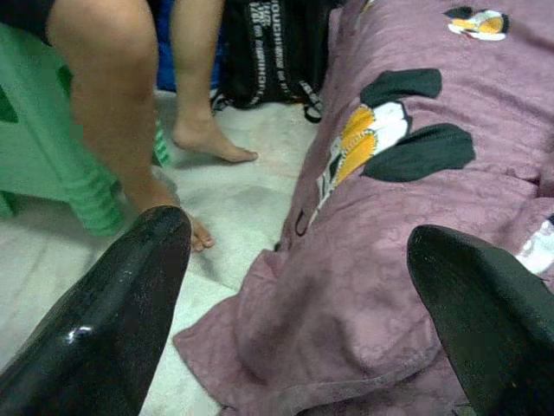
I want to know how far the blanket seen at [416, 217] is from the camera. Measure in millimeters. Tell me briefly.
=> Approximately 249 mm.
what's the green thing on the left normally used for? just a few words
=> sitting on
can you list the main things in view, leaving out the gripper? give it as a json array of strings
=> ["green plastic stool", "person's bare legs and feet", "black bag with white lettering", "purplish printed blanket", "pale floor"]
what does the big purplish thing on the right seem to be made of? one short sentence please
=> it seems to be made of soft fabric.
